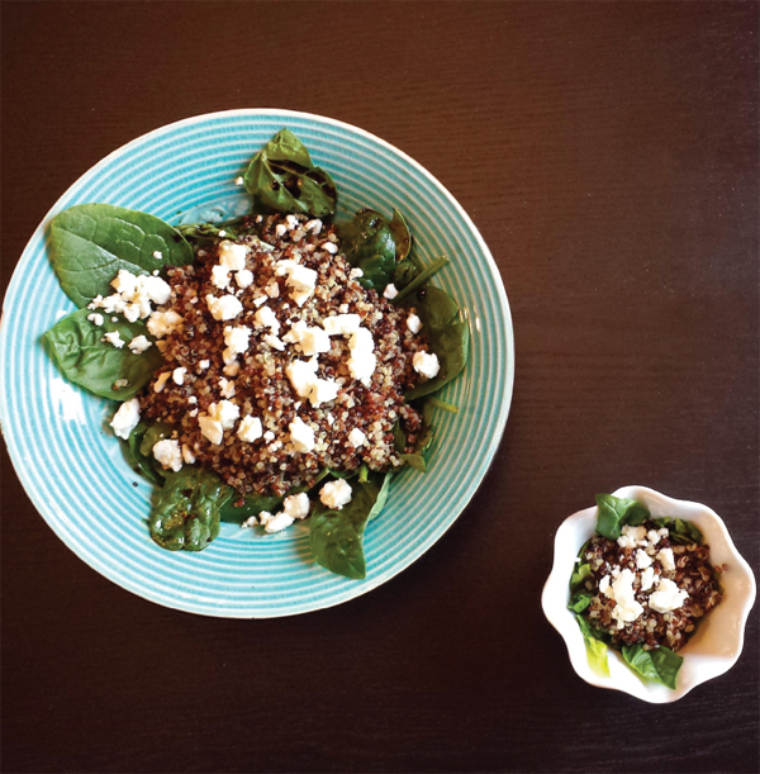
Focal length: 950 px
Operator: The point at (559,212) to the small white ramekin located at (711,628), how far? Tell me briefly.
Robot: 22.9 centimetres
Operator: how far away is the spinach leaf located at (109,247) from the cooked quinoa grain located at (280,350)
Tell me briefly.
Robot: It's about 10.0 centimetres.
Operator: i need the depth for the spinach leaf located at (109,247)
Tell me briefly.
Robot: 46.7 centimetres or so.
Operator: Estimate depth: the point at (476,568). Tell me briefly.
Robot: Its depth is about 50.3 centimetres.
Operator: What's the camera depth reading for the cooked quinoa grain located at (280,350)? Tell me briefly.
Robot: Estimated at 45.5 centimetres.
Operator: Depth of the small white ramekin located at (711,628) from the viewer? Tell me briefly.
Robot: 46.5 centimetres, roughly.
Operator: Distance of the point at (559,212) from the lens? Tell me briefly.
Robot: 51.5 centimetres from the camera.
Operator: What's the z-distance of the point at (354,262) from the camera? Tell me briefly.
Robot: Roughly 47.9 centimetres from the viewpoint.
